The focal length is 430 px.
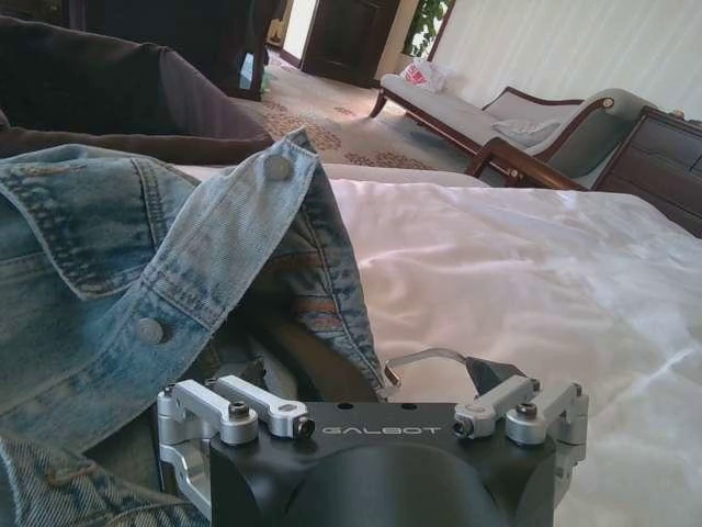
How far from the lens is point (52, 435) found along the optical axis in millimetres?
237

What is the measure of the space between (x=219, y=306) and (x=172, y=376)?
5.1 cm

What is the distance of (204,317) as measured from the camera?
0.25m

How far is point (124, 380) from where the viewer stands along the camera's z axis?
0.26 meters

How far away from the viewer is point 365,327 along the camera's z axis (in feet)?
1.06

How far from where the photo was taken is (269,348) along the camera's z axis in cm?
31.6

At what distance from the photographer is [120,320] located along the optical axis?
260 millimetres

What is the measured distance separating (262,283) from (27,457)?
0.576 feet

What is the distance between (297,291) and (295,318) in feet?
0.07

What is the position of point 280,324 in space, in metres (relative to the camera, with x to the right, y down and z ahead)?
(-0.049, 0.044, 0.320)

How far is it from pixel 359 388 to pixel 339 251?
0.10 metres

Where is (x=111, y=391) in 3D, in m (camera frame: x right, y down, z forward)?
(-0.142, 0.076, 0.257)

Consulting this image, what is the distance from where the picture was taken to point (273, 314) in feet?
1.07

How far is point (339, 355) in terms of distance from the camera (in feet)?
1.04

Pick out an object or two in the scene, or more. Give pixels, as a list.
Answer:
- thin hanger wire [433,351]
